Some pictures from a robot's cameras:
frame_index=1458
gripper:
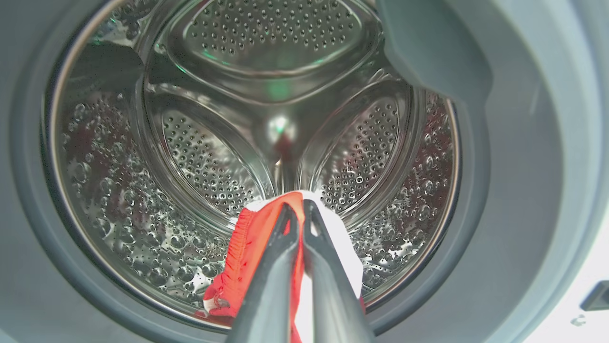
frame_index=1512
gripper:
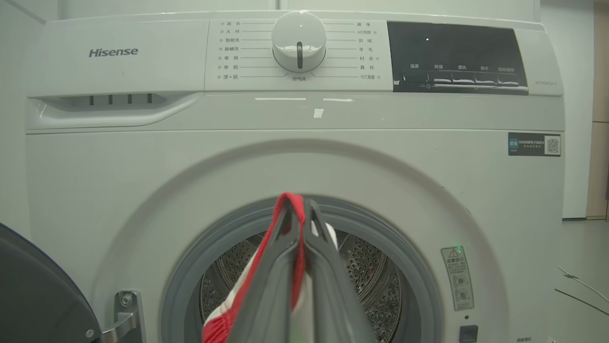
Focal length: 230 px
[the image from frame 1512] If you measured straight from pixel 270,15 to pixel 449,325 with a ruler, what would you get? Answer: 0.394m
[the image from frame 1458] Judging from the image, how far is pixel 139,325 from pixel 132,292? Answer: approx 0.036m
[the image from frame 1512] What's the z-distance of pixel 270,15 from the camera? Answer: Approximately 0.229m.
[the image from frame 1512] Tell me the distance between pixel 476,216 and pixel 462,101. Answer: Somewhere around 0.119m.
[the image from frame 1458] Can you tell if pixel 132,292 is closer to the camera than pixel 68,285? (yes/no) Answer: No.
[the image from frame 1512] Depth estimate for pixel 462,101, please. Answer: About 0.224m.
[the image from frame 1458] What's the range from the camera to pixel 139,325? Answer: Around 0.195m.
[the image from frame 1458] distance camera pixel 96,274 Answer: Looks like 0.203m.
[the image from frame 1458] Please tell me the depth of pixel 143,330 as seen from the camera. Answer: 0.191m or so.
